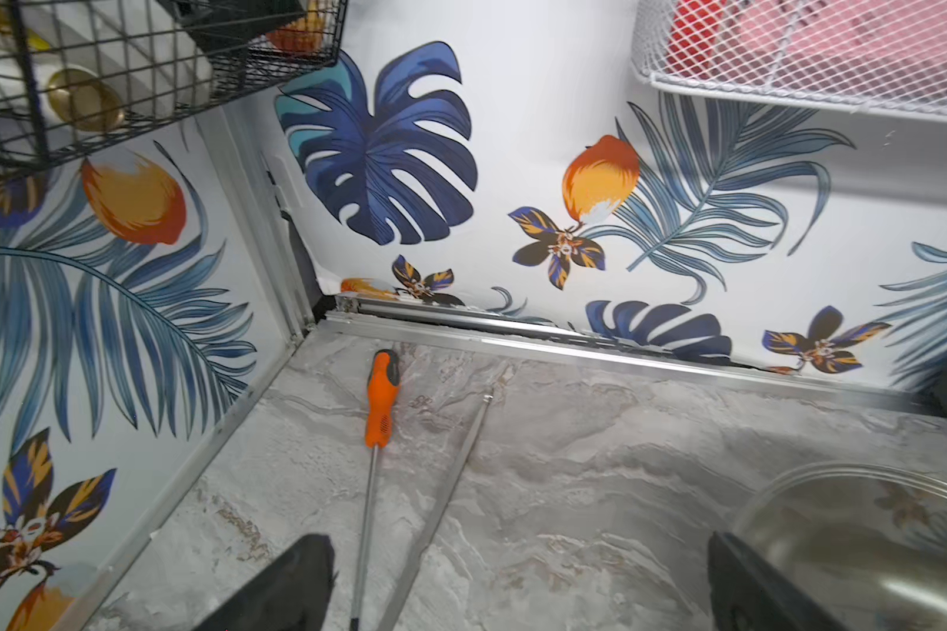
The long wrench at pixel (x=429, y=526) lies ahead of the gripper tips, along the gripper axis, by 16.4 cm.
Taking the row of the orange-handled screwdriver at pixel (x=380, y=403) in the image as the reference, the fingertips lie below it.
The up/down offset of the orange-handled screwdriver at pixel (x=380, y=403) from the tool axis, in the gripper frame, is 14.9 cm down.
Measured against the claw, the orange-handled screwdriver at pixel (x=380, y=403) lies left.
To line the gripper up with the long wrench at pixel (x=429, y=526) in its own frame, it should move 7.7 cm to the left and 19.6 cm down.
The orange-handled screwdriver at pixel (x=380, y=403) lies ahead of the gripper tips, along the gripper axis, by 26.4 cm.
